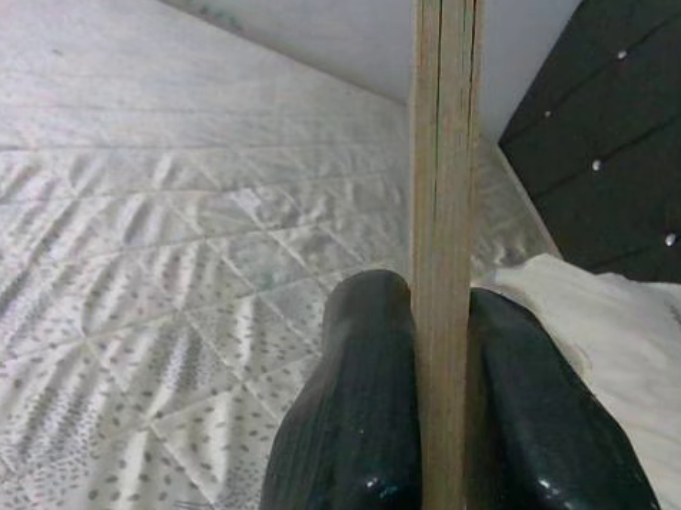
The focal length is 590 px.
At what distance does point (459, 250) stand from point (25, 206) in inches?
25.83

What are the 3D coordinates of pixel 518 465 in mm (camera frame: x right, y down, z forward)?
(19, 22, 59)

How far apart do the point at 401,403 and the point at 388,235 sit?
0.84m

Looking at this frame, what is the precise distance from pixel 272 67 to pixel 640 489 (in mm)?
1290

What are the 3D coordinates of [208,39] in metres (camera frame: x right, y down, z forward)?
(-0.269, -0.447, 1.247)

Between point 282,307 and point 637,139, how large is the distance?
0.73 m

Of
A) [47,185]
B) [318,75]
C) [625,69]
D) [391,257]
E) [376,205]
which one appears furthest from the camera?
[318,75]

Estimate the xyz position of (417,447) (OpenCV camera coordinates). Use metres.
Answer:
(0.008, 0.020, 0.060)

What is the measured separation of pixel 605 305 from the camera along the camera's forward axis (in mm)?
661

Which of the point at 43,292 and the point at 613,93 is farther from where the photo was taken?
the point at 613,93

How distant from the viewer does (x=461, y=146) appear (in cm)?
8.0

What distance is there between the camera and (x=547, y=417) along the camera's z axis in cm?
6.2

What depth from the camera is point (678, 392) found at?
53.1 centimetres

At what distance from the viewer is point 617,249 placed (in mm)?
965

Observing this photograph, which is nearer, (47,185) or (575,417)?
(575,417)

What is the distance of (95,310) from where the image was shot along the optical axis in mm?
562

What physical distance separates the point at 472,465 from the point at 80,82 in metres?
0.95

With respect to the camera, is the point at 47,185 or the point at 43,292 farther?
the point at 47,185

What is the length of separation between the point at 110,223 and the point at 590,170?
86.7 centimetres

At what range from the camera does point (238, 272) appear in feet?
2.25

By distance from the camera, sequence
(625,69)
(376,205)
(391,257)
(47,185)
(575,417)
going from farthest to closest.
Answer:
(625,69)
(376,205)
(391,257)
(47,185)
(575,417)

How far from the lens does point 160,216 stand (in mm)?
713

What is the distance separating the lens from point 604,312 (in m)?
0.65
